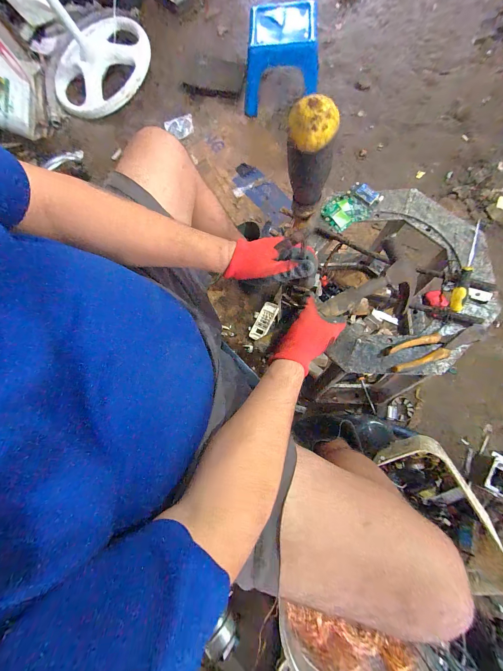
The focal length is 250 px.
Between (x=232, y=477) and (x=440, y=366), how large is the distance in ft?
1.336

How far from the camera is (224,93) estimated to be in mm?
1062

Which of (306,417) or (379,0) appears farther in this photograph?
(379,0)

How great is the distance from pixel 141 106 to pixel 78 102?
0.283m

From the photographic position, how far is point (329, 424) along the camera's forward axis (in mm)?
726

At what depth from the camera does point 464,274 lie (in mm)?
469

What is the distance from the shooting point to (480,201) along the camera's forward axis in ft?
3.083

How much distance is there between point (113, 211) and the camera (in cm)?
31.3

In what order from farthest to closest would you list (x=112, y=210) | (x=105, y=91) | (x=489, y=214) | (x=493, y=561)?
(x=105, y=91) → (x=489, y=214) → (x=493, y=561) → (x=112, y=210)

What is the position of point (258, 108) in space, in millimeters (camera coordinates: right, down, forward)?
(28, -916, 1014)

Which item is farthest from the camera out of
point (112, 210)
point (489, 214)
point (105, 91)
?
point (105, 91)

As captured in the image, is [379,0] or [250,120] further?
[379,0]

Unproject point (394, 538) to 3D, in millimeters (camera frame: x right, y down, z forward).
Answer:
(153, 217, 269)

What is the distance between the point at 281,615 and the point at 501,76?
205.1 centimetres

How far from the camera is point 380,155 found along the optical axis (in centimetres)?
98.7

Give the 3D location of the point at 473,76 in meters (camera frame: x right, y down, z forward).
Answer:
(0.972, -1.137, 1.100)

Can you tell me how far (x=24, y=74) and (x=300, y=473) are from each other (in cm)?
176.8

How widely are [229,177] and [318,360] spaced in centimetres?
78.6

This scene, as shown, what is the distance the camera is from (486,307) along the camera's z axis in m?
0.456

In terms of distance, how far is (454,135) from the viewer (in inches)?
39.83

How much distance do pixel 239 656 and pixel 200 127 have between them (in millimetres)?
1773

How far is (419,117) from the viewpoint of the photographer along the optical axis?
103.8 cm

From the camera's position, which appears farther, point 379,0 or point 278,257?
point 379,0
